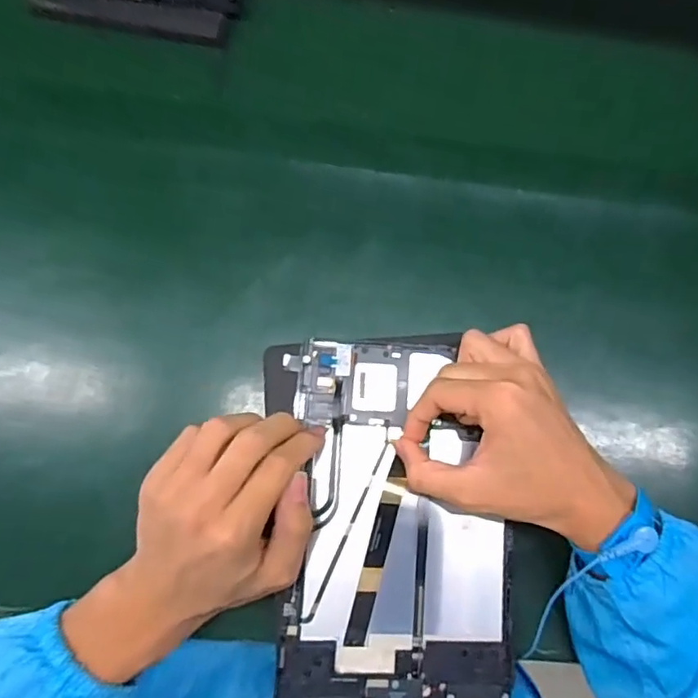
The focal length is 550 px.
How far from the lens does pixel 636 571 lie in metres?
0.296

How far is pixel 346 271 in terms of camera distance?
438 mm

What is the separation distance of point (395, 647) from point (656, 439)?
24.3cm

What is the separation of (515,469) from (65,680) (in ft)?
0.914

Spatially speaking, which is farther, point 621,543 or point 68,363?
point 68,363

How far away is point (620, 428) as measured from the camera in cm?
39.2

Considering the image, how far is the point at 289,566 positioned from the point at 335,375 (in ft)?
0.414

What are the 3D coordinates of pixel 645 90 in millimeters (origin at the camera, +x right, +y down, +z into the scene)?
(264, -228, 454)

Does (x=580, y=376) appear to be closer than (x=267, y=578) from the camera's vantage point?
No

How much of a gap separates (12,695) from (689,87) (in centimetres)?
63.8

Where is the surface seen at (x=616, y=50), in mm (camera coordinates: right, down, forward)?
(241, -265, 464)

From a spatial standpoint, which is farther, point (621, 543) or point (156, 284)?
point (156, 284)

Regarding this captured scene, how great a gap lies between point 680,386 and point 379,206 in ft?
0.916

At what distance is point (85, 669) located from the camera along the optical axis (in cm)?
33.8

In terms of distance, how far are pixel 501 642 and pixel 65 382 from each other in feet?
1.153

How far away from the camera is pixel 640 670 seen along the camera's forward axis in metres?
0.312

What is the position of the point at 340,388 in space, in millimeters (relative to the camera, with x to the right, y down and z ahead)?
(-2, 29, 387)

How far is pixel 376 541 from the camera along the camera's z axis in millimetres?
363

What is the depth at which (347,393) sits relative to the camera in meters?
0.386

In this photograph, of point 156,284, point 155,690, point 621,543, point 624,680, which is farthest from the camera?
point 155,690

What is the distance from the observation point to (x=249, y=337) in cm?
43.7

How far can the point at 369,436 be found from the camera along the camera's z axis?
38.0 cm

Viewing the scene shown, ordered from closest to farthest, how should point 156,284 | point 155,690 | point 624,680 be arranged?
point 624,680 → point 156,284 → point 155,690
